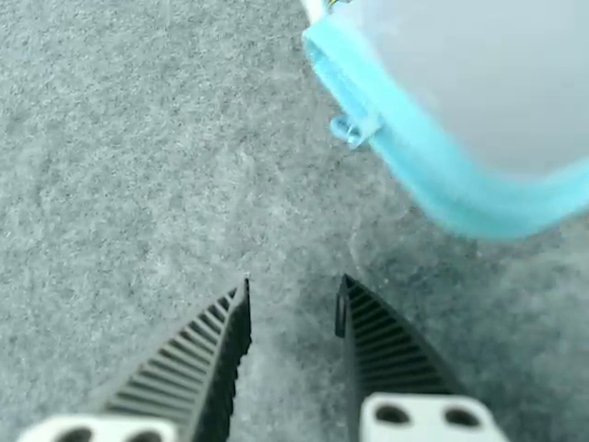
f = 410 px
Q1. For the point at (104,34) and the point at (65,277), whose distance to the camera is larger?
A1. The point at (104,34)

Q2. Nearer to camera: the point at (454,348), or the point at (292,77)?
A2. The point at (454,348)

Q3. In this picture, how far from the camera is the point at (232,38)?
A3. 23.5 centimetres

